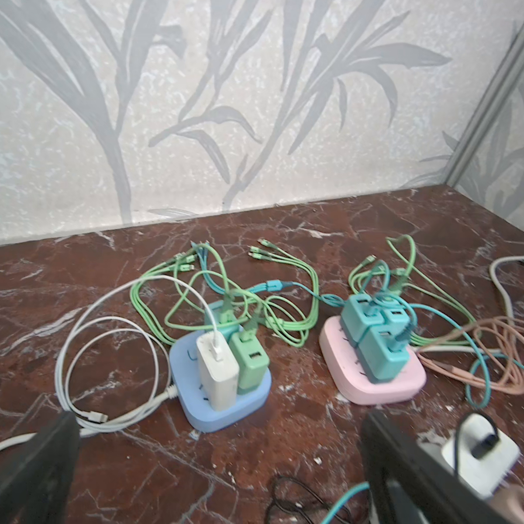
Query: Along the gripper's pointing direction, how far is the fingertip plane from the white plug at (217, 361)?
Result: About 135 mm, forward only.
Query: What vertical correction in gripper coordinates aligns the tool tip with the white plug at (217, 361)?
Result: You'd move 104 mm down.
